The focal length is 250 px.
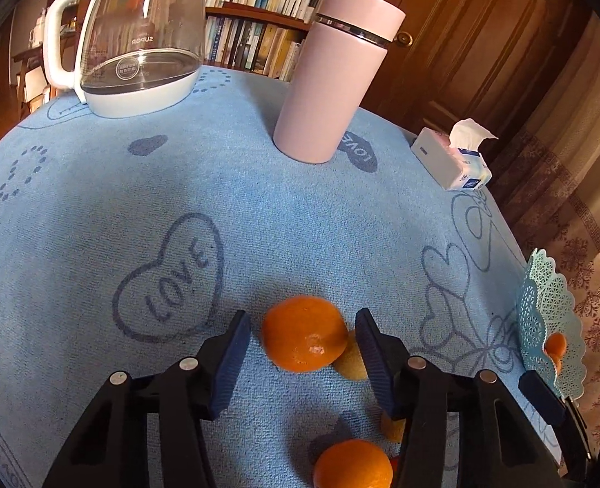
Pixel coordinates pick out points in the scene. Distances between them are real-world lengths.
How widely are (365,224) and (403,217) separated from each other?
0.170 feet

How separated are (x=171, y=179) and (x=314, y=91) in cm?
12.7

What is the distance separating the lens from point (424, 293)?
0.178 metres

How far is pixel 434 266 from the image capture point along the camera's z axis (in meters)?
0.199

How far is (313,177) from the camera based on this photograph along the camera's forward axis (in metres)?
0.212

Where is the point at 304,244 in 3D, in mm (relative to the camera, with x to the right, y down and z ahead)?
(3, 0, 167)

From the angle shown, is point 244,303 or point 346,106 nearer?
point 244,303

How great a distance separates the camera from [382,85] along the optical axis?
0.858 metres

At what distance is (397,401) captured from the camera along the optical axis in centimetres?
6.2

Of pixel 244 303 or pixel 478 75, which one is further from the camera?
pixel 478 75

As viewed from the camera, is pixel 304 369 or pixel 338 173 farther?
pixel 338 173

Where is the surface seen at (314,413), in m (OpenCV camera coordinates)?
(0.007, 0.087, 0.108)

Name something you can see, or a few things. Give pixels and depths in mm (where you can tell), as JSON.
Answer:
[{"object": "pink flask", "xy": [334, 75], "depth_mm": 158}, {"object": "orange", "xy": [305, 332], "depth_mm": 104}, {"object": "basket", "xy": [546, 308]}, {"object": "glass kettle", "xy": [141, 54]}, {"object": "blue tablecloth", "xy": [264, 234], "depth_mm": 160}, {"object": "tissue box", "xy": [452, 160], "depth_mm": 281}]

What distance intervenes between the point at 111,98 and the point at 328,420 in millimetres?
310

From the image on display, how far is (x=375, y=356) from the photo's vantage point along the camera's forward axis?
0.087 metres

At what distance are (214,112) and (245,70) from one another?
837mm

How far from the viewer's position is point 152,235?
5.18 inches

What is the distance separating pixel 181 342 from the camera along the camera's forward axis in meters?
0.108
